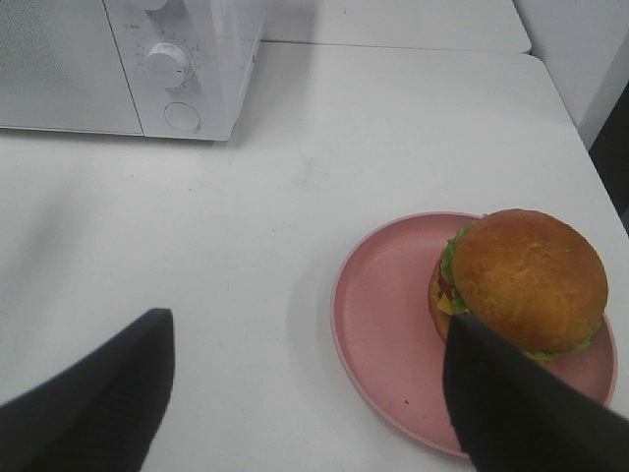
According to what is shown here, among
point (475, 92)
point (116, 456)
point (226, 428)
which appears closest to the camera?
point (116, 456)

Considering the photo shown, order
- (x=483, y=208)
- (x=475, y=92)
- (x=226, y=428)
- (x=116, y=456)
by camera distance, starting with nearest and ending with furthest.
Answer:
(x=116, y=456), (x=226, y=428), (x=483, y=208), (x=475, y=92)

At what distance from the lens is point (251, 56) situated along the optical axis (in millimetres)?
601

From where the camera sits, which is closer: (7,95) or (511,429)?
(511,429)

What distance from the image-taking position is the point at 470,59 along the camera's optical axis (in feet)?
2.176

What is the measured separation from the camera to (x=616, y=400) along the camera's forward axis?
36.3cm

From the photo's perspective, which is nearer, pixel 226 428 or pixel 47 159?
pixel 226 428

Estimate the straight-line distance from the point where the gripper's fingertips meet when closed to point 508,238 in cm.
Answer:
25.1

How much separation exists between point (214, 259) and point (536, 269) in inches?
10.34

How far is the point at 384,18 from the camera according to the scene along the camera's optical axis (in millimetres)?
732

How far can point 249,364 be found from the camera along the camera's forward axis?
376 mm

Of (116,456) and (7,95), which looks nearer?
(116,456)

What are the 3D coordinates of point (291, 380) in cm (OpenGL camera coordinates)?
(-1.8, -12.1, -36.9)

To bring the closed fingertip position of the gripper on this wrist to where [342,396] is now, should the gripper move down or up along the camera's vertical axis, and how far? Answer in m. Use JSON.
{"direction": "down", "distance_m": 0.099}

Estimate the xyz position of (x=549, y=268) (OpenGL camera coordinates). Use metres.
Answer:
(0.150, -0.032, -0.316)

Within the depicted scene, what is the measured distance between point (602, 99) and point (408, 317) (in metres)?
0.352

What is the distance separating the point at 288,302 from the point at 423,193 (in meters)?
0.185

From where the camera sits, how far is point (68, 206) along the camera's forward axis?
18.88 inches

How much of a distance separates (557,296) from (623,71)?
1.102 ft

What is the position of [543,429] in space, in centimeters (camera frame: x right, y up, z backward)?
(3.7, -3.5, -8.1)

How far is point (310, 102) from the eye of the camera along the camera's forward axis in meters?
0.596

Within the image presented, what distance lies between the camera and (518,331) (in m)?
0.322

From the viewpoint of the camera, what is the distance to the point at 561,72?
62.2 centimetres

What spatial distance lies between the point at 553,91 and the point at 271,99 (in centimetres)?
35.1

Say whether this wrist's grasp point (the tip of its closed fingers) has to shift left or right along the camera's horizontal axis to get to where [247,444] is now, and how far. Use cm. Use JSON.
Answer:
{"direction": "left", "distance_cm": 4.7}

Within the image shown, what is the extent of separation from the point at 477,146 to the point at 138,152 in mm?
371

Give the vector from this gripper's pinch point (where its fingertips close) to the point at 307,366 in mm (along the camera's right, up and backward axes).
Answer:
(-6, -82, -256)
